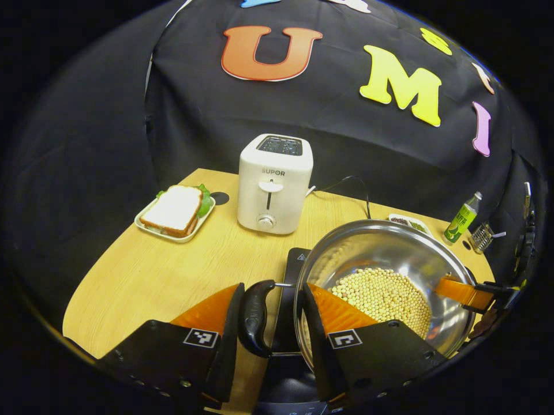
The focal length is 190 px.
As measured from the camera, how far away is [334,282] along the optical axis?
0.651 feet

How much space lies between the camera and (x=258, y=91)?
43.9 cm

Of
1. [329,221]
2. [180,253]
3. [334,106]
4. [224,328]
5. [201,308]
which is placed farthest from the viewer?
[334,106]

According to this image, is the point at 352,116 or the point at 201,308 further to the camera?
the point at 352,116

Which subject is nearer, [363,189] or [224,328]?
[224,328]

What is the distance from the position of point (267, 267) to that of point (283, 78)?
553 millimetres

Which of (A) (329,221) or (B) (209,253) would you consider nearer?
(B) (209,253)

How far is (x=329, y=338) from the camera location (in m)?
0.06

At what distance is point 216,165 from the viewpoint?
57.9cm

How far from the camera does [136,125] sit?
0.41 meters

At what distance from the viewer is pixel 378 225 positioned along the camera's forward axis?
214 mm

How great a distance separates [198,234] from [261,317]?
0.816 ft

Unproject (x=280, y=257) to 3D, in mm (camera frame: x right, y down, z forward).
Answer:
(5, 95, 296)

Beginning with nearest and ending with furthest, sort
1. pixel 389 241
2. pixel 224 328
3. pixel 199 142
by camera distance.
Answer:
pixel 224 328, pixel 389 241, pixel 199 142

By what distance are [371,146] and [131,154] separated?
782 mm

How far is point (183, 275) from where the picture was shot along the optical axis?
23.3 centimetres

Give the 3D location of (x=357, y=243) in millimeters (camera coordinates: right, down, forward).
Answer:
(101, 51, 212)

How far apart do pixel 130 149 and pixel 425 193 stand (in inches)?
42.47

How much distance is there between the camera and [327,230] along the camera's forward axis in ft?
1.22

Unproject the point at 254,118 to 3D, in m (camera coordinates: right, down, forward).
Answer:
(-0.067, -0.302, 0.489)

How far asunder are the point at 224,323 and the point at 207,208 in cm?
30.4

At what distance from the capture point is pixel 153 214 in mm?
287

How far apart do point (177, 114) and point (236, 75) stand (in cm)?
23.6
